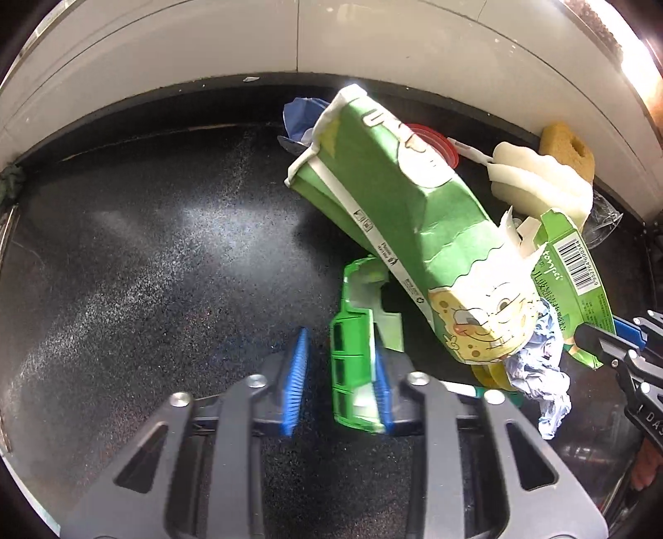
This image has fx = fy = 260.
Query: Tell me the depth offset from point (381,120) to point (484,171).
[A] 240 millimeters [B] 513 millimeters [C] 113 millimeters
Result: C
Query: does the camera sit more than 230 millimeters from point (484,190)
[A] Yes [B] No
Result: B
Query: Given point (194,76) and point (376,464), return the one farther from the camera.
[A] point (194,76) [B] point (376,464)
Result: A
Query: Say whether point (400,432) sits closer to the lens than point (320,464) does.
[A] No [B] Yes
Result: B
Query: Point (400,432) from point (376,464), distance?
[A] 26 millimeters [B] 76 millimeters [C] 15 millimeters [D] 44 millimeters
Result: B
